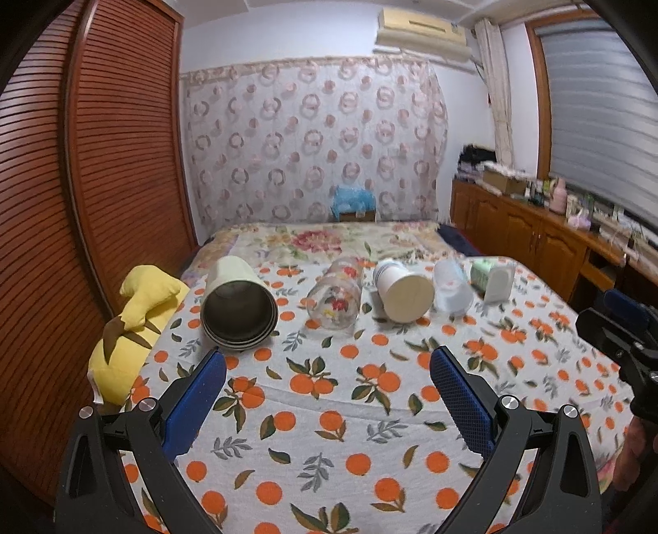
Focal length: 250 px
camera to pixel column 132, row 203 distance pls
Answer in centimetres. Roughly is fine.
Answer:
71 centimetres
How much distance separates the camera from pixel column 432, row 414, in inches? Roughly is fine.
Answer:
8 inches
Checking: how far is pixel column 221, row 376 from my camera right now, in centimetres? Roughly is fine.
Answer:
11 centimetres
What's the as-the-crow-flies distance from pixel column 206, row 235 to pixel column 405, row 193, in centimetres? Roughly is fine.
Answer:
190 centimetres
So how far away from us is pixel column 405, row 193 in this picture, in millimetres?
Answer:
2117 millimetres
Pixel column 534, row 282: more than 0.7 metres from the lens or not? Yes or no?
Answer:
no
